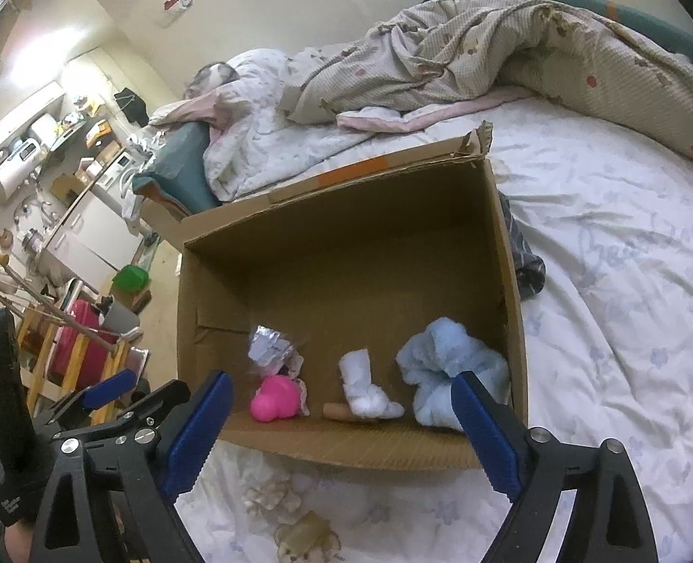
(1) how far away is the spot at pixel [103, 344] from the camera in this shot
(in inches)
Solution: 44.5
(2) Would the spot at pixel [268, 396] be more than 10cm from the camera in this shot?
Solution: Yes
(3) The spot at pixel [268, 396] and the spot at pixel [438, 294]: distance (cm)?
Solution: 18.6
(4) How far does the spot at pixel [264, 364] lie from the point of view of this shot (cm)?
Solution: 28.0
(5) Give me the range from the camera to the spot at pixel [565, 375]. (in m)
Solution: 0.199
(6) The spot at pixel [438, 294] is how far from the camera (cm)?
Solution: 25.5
